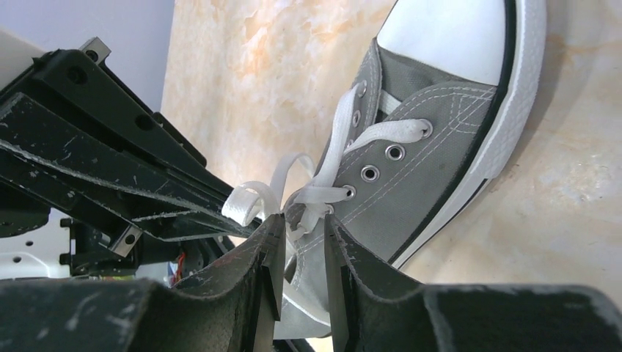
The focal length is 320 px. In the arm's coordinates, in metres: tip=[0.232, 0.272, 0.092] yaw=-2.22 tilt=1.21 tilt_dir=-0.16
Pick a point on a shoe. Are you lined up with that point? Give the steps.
Shoe: at (435, 105)
Spot straight below the gripper: (355, 220)
Offset right in the image ≈ 0.049 m
Offset up in the image ≈ 0.051 m
Image right, in the arm's axes = (cos(yaw), sin(yaw)) = (cos(-2.22), sin(-2.22)) = (-0.605, -0.797)
Image up, in the arm's axes = (-sin(yaw), cos(yaw)) = (0.797, -0.605)
Move = offset right * image right + offset up * image up = 0.049 * (-0.605, -0.797) + 0.051 * (0.797, -0.605) = (0.011, -0.070) m
Goal = tip + move = (0.232, 0.272) + (0.011, -0.070) = (0.243, 0.202) m
Distance to move = sqrt(0.011^2 + (-0.070)^2) = 0.071 m
Lined up (within 0.02 m)? 0.071 >= 0.02, so no
